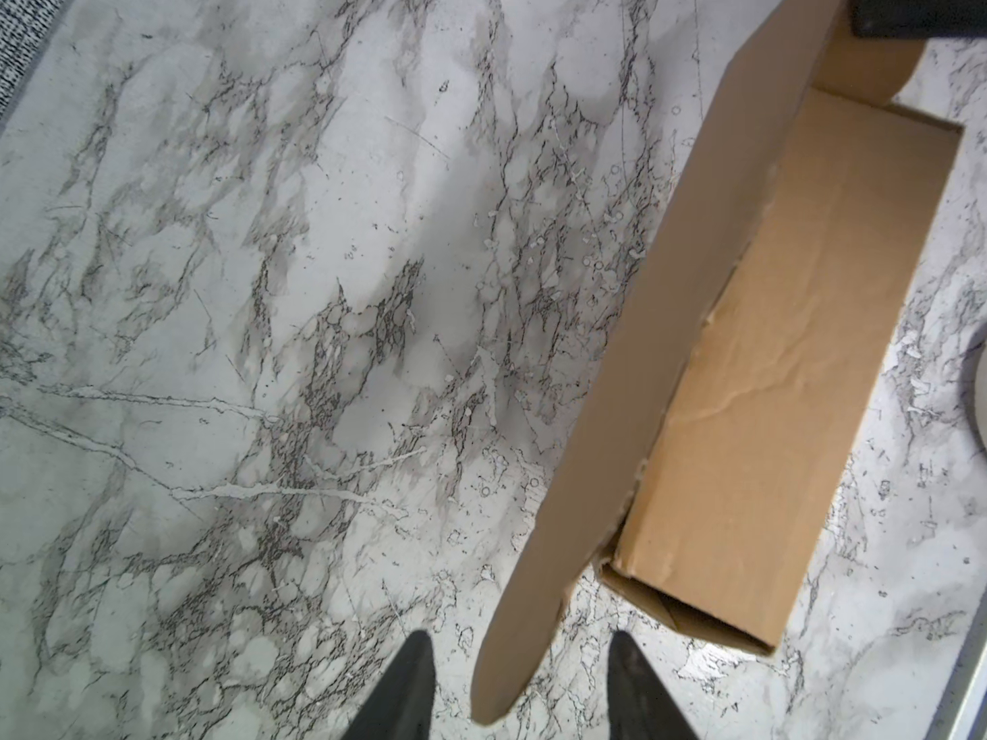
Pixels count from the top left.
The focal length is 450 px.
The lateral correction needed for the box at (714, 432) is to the right.
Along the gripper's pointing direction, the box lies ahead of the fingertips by 2 inches.
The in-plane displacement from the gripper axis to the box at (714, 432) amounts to 2 inches to the right and 1 inch up.
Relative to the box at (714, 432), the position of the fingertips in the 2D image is lower.
